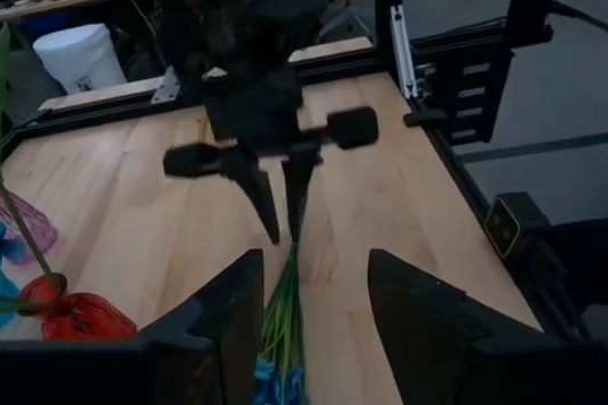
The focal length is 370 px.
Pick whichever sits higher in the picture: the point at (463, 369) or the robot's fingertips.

The robot's fingertips.

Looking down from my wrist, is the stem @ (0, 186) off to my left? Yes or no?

Yes.

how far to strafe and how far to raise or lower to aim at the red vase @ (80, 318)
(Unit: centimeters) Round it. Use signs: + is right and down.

[-18, +13]

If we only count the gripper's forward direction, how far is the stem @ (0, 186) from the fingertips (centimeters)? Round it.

14

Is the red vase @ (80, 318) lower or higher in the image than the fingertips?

Lower.

